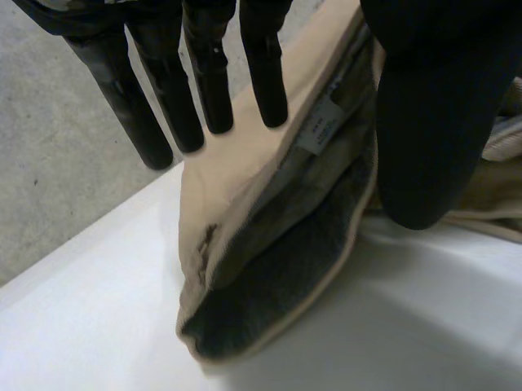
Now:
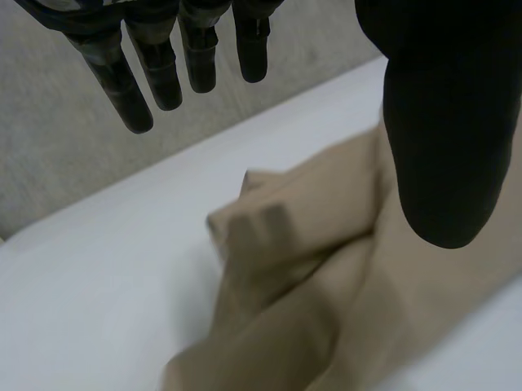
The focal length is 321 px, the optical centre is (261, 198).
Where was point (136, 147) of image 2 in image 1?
[35, 223]
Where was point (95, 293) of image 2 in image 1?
out of view
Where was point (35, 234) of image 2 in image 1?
out of view
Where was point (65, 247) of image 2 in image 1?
out of view
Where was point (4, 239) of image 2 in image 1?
out of view
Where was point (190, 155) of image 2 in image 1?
[113, 219]
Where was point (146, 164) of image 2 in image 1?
[55, 243]
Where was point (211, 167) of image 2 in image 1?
[137, 232]
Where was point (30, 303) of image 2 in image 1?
out of view
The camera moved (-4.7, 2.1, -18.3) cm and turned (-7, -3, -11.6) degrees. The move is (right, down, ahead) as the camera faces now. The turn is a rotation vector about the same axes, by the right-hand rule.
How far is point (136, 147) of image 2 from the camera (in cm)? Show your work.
Match in image 1: (35, 223)
Lens distortion: small
Corrected for the turn = (35, 223) rotated by (7, 3, 11.6) degrees = (61, 141)
Shift in x = 61 - 136 = -75 px
Pixels from centre = 61 - 261 = -200 px
Depth = (focal length · move right - pixels from centre · move ahead) / shift = (321 · (-4.7) - (-200) · (-18.3)) / (-75) = (-1508.7 - 3660) / (-75) = -5168.7 / (-75) = 68.9 cm
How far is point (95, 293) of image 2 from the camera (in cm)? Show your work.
Match in image 1: out of view, so can't triangulate
Depth by eye ≈ 42.7 cm
